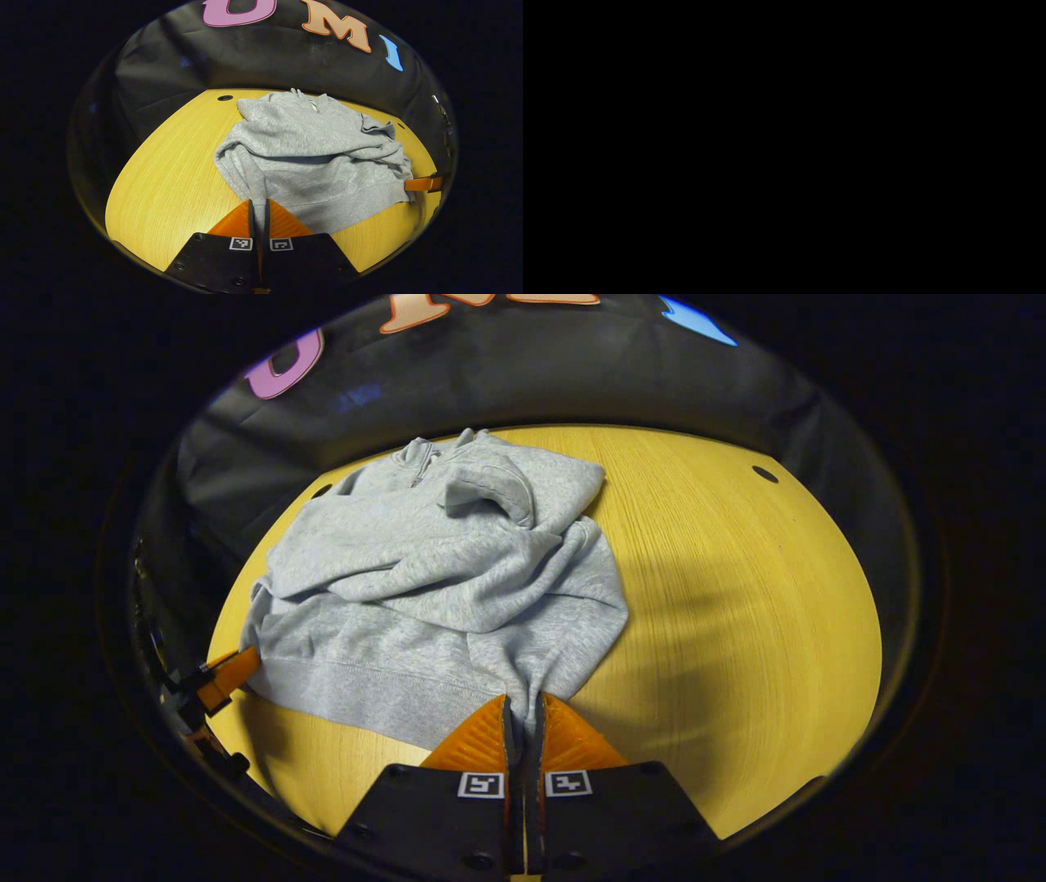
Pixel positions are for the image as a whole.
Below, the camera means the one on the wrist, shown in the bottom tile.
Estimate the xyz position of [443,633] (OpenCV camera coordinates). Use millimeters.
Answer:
(-53, 29, 166)

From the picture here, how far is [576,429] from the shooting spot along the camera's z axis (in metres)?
0.371

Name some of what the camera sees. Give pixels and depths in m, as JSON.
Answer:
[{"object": "sweatshirt", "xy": [441, 571], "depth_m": 0.153}, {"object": "table", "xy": [735, 604], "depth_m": 0.159}]

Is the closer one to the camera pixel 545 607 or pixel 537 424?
pixel 545 607

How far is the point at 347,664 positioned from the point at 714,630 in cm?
27.2

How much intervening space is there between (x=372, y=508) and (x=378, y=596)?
0.533 ft

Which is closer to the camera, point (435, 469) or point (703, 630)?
point (703, 630)

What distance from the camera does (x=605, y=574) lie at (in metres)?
0.181

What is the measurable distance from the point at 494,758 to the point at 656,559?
197mm

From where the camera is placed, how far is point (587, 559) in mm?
189

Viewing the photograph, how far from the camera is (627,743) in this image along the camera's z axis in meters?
0.124

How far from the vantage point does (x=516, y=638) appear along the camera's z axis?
0.160 meters

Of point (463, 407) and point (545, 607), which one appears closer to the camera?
point (545, 607)

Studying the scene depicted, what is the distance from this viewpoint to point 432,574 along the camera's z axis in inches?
6.07

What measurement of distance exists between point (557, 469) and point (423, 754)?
291 millimetres

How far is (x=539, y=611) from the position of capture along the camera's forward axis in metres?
0.173

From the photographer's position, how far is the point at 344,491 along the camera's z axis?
0.307 metres

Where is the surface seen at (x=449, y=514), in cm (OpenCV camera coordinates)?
(-6.0, -7.4, 19.9)
